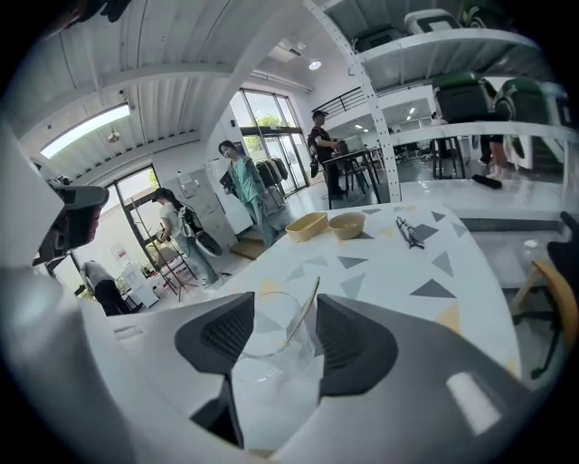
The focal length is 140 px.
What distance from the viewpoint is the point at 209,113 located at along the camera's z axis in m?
1.872

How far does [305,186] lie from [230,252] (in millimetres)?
3901

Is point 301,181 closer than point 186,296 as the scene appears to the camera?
No

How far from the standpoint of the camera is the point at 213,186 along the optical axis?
2519 mm

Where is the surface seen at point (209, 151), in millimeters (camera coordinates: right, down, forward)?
(-1887, -1841, 2732)

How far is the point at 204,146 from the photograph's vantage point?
2.631 meters

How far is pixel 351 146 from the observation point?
1.842 meters

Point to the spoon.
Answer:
[304,311]

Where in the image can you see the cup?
[267, 341]

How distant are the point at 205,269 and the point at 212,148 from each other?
2.793 metres

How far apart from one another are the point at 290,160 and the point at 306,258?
5.144 meters

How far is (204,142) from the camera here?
2.617 meters

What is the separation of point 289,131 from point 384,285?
5.912 meters

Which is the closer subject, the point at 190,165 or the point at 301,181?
the point at 190,165

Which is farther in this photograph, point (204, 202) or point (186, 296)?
point (204, 202)

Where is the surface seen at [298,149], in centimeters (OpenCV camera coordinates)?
(40.6, -317.6, 502.9)

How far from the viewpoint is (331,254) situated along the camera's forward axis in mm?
356

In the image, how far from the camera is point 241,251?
7.655 feet

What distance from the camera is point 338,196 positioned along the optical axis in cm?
259.2
